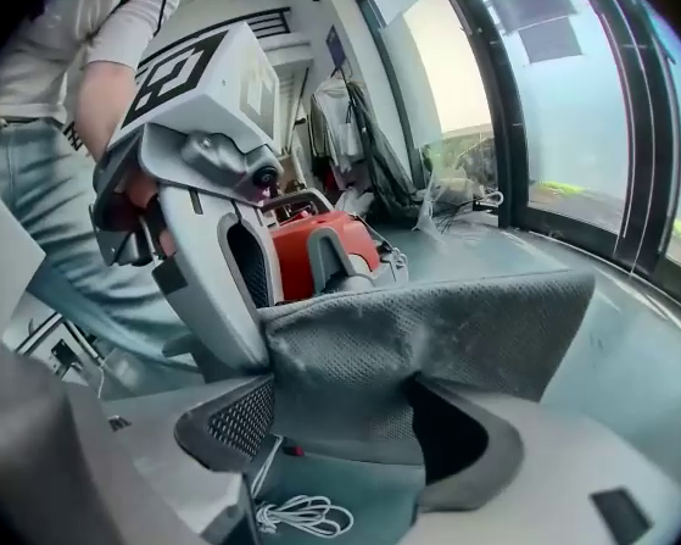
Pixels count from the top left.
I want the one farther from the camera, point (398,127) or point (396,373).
point (398,127)
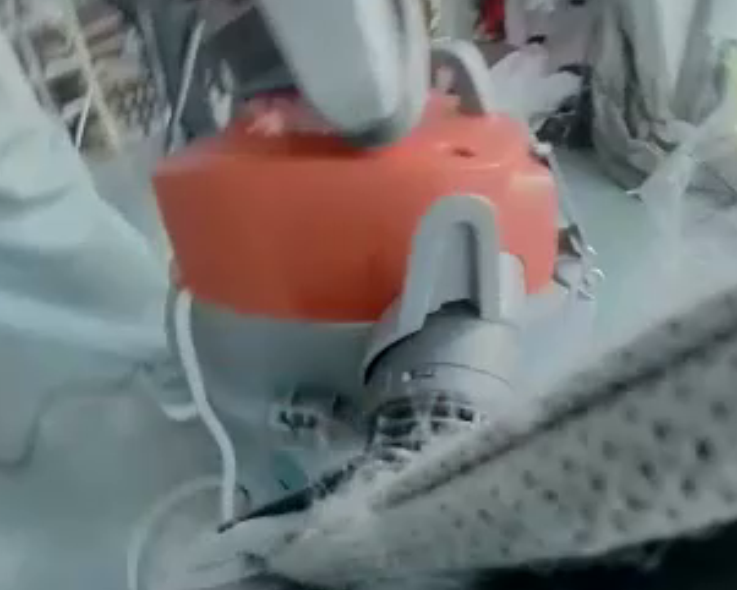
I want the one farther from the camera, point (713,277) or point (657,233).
point (657,233)
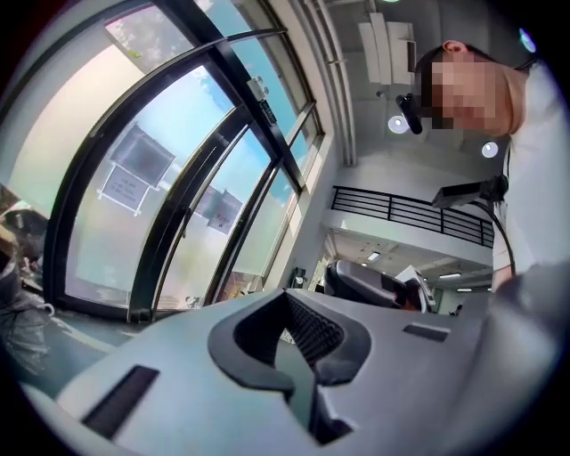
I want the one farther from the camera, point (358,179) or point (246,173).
point (358,179)
